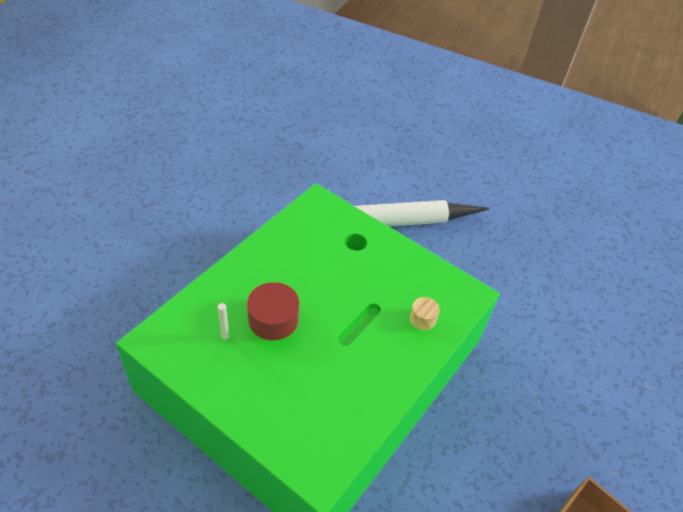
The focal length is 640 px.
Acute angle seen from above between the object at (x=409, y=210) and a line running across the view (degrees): 9
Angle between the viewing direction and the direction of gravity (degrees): 41
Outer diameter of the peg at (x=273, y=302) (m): 0.03
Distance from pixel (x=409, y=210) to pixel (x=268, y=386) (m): 0.21
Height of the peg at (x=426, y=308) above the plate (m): 0.01
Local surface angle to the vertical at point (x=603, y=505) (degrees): 0
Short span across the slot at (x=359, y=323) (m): 0.01
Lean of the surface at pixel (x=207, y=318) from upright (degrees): 90
